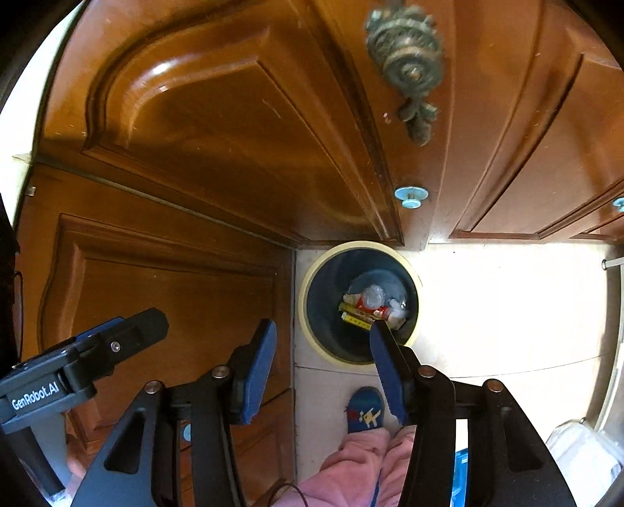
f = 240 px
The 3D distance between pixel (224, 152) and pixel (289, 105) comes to 3.5 inches.
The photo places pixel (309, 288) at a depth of 18.1 inches.
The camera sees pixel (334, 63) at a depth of 3.8 inches.
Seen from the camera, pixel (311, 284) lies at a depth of 18.3 inches.
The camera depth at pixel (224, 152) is 7.6 inches.
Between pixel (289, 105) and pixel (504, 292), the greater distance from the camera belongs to pixel (504, 292).
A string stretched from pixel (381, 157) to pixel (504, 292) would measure 21.4 inches.
